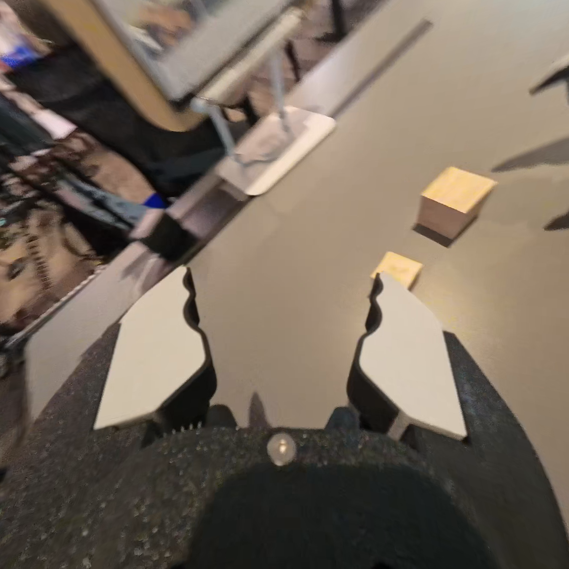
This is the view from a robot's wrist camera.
Estimate, in the real 3D scene, the distance from point 550,435 to point 321,4. Measure in centimetres. Just the number.

378.8

Estimate depth: point 52,324. Measure in centimetres. Just the number.

50.0

I'm checking: point 550,435 further than 8 cm from the camera? Answer yes or no.

Yes.

From the camera, how far is point 170,264, in centimetres? Just the number.

45.4

I wonder if point 321,4 is further away from the camera than point 473,263. Answer yes or no.

Yes.

Depth of point 63,200 from the viewer, in centimetres? Just the number.

138.9

Does point 328,324 fall at a range of less than 20 cm from the camera? Answer yes or no.

No.

